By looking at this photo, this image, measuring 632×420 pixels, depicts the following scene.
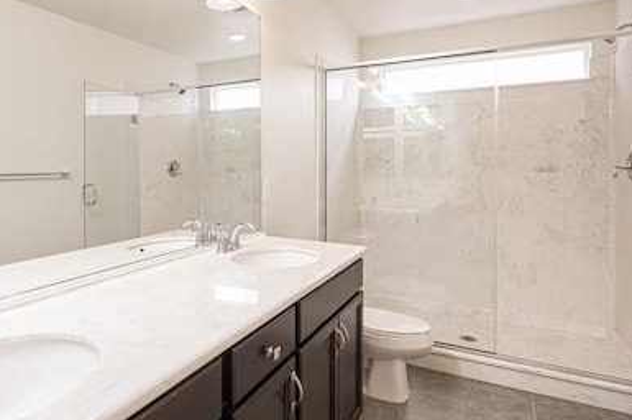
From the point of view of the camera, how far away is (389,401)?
238 cm

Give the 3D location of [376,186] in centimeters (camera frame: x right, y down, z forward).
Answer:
(45, -21, 352)

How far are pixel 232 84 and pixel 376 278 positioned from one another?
6.57 feet

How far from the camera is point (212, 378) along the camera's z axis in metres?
0.90

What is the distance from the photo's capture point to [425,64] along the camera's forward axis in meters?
3.20

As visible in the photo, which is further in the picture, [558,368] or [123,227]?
[558,368]

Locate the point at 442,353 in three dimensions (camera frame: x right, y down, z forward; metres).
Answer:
(0.73, 0.86, 2.78)

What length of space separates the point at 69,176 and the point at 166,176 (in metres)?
0.49

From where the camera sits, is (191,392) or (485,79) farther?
(485,79)

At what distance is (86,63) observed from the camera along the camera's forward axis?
116 centimetres

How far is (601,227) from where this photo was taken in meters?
3.31

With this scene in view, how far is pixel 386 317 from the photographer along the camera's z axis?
98.0 inches

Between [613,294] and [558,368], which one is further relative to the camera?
[613,294]

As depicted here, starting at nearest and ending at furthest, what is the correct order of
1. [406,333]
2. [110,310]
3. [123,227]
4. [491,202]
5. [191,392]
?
1. [191,392]
2. [110,310]
3. [123,227]
4. [406,333]
5. [491,202]

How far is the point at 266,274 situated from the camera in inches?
58.4

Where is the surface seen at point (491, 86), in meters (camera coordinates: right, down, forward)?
(1.23, -0.92, 3.22)

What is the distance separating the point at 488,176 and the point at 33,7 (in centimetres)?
304

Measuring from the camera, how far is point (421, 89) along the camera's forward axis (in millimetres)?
3305

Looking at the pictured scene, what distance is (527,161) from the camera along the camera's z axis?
3.41 metres

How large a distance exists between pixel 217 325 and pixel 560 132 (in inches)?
124

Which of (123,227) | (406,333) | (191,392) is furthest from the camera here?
(406,333)

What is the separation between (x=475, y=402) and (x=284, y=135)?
1768mm

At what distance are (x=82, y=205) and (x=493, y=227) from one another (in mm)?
2737
